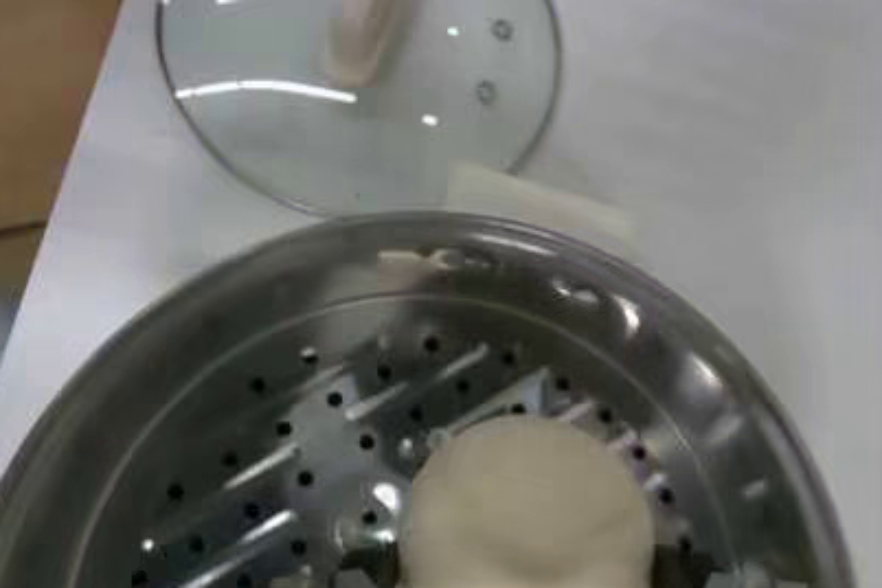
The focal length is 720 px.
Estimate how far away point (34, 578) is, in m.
0.245
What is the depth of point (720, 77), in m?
0.526
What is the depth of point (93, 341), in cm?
41.8
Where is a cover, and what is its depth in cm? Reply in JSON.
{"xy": [442, 82], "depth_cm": 48.9}
